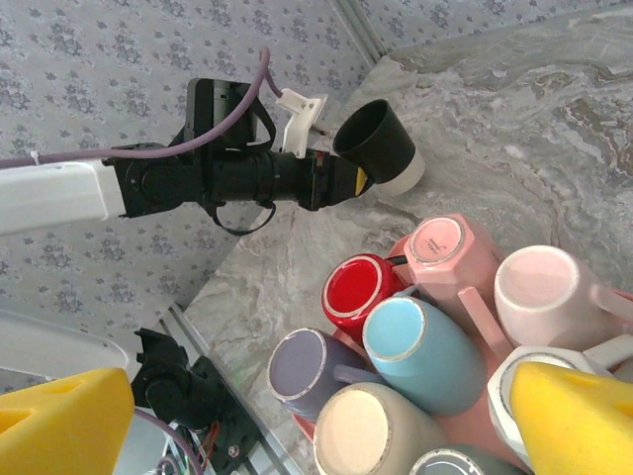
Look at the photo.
**Question:** Give me the depth of the black mug at (379, 139). A rough figure will do. Reply in plain English.
**Answer:** Depth: 460 mm.

**Question:** How far from the camera would you say the spot at pixel (552, 61) is? A rough figure will do. Reply in plain English.
**Answer:** The spot at pixel (552, 61) sits about 530 mm away.

**Question:** Guess how far the spot at pixel (15, 366) is from the lens. A rough figure will do. Reply in plain English.
**Answer:** It's 366 mm away.

**Question:** what is distance of the spot at pixel (152, 46) to the camera
A rough figure will do. Reply in plain English.
**Answer:** The spot at pixel (152, 46) sits about 662 mm away.

